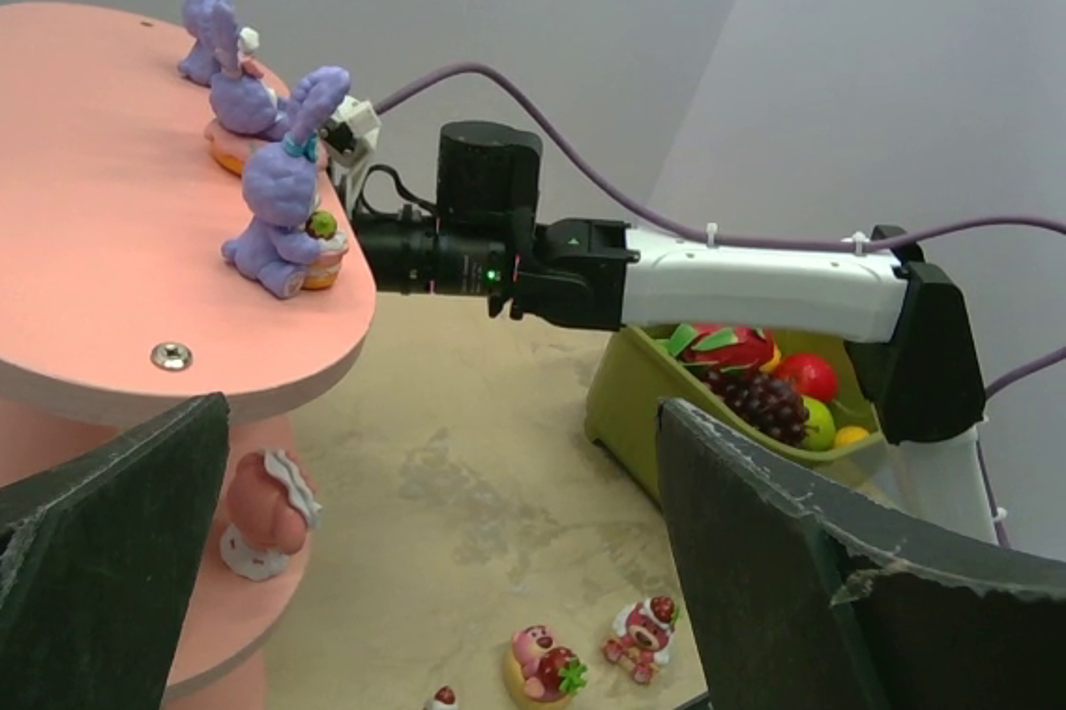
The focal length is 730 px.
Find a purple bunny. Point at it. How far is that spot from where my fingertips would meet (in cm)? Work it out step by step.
Where the fingertips would meet: pixel (438, 409), depth ~ 14.8 cm
Purple bunny: pixel (272, 253), depth ~ 29.0 cm
Forward = object depth - fingertip depth = 29.0 - 14.8 = 14.2 cm
Right of the fingertips ~ -7.4 cm
Down from the fingertips ~ -3.8 cm
Distance = sqrt(forward**2 + right**2 + down**2) = sqrt(14.2**2 + (-7.4)**2 + (-3.8)**2) = 16.5 cm
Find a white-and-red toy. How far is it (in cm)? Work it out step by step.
Position in the image: (643, 628)
Edges: (629, 669), (660, 596)
Apparent size = sqrt((660 - 629)**2 + (669 - 596)**2) = 79 px
True size ~ 6.8 cm
Distance = focal length * true size / apparent size = 730 * 6.8 / 79 = 62.8 cm
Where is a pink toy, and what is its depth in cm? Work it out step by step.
Position in the image: (272, 506)
Edges: (264, 579), (280, 451)
Apparent size = sqrt((280 - 264)**2 + (579 - 451)**2) = 129 px
True size ~ 6.7 cm
Distance = focal length * true size / apparent size = 730 * 6.7 / 129 = 37.9 cm
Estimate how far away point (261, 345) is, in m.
0.264
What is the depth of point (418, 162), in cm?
102.7
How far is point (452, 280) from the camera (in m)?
0.507
